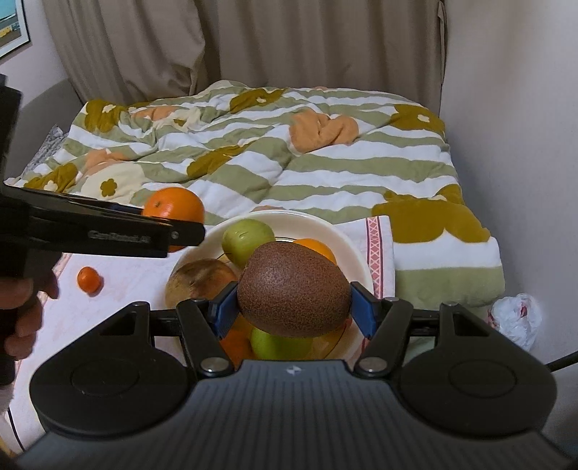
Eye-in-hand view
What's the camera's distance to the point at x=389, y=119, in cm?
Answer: 83.2
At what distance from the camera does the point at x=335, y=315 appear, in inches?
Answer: 4.7
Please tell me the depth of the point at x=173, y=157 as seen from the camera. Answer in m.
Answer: 0.804
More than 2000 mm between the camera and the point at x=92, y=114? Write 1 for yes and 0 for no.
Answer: 0
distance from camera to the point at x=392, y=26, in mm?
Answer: 927
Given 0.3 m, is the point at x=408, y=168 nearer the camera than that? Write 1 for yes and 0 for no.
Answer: 0
